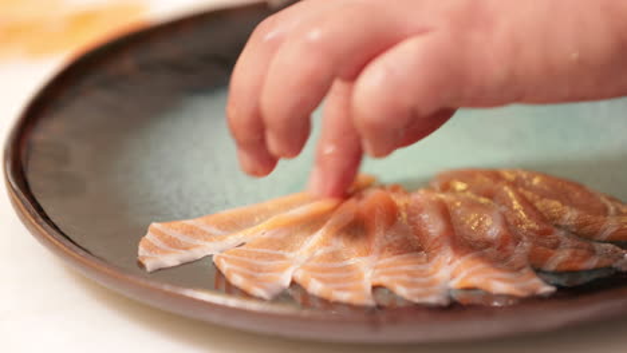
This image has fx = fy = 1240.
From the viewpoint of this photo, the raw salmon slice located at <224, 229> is 15.9 inches away.
